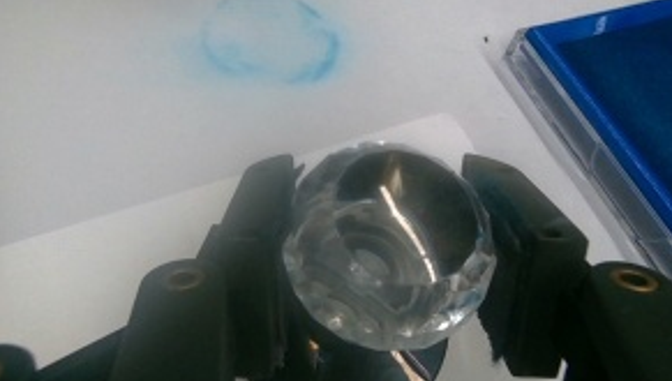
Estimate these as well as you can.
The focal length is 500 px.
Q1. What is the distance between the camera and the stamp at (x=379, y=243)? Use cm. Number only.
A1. 8

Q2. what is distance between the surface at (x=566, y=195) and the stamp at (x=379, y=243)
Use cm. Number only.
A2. 11

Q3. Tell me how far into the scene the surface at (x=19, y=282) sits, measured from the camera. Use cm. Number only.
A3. 13

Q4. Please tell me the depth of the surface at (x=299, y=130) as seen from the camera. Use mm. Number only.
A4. 161

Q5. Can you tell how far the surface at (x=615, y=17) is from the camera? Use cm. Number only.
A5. 19

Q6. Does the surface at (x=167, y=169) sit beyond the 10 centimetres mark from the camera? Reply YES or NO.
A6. YES

